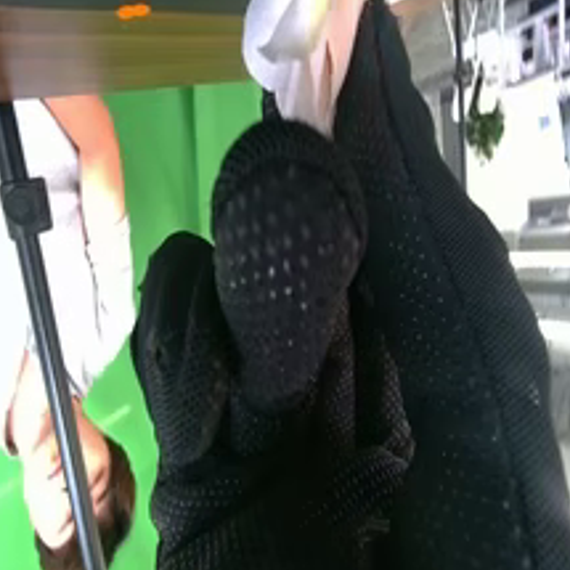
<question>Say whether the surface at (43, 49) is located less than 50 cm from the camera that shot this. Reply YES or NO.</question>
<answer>YES</answer>
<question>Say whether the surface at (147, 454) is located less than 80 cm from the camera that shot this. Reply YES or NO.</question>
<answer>NO</answer>
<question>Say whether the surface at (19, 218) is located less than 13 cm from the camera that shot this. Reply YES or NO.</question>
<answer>NO</answer>
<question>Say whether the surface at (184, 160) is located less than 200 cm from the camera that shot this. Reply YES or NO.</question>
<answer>YES</answer>
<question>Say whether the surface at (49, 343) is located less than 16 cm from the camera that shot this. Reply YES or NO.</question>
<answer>NO</answer>
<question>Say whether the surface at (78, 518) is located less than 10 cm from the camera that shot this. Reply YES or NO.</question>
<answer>NO</answer>
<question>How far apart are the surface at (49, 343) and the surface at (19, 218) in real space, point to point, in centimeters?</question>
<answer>approximately 7.0 cm</answer>
